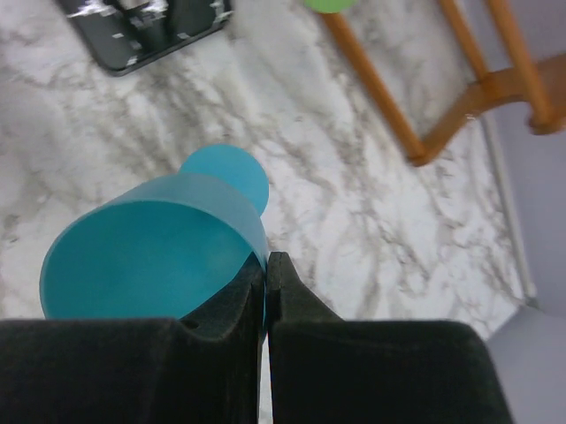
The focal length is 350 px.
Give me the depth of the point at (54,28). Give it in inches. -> 11.5
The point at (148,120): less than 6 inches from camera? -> No.
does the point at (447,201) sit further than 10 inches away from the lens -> Yes.
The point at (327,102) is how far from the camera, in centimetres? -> 41.1
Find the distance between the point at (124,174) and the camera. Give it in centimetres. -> 32.6
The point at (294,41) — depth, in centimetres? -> 38.7
